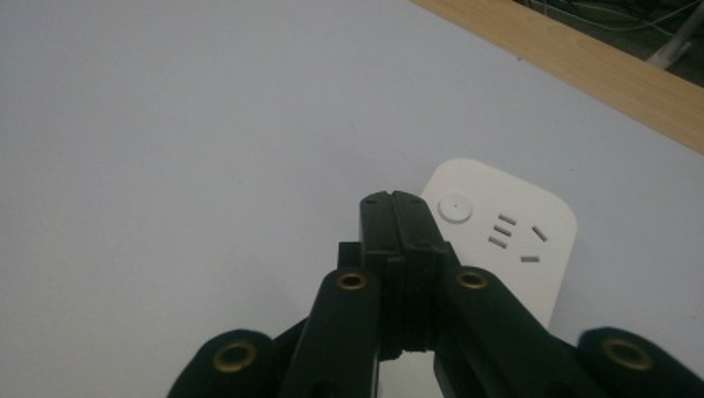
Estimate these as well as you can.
### how far is it the point at (689, 116) to the point at (143, 299)
(Unit: centimeters) Return JSON.
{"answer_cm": 34.4}

### the depth at the point at (689, 116)? (Unit: centimeters) Return JSON.
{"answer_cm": 23.7}

### Give me the depth of the point at (50, 377). (Unit: centimeters) Return JSON.
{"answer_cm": 15.2}

### Depth of the point at (500, 145) from the viewer? (Unit: centimeters) Return JSON.
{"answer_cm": 21.9}

### Depth ordering question: the point at (143, 299) in front of the point at (215, 179) relative to the camera? Return JSON.
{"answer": true}

